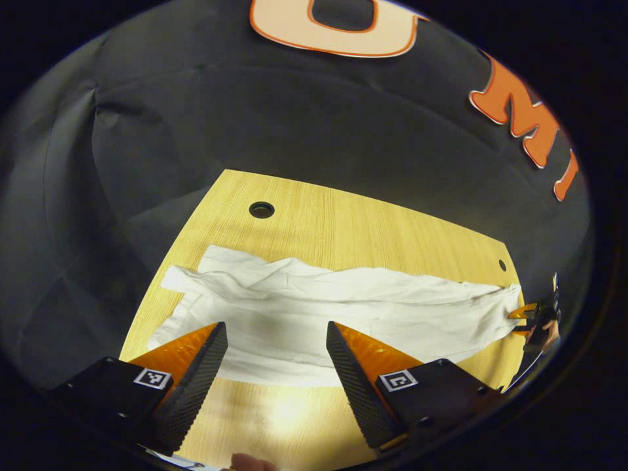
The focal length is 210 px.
camera proximity pixel column 209, row 243 vs the table at column 357, row 229	pixel column 209, row 243
true distance the table at column 357, row 229 to pixel column 292, row 263	206 mm
camera range to pixel column 360, row 172	502 mm
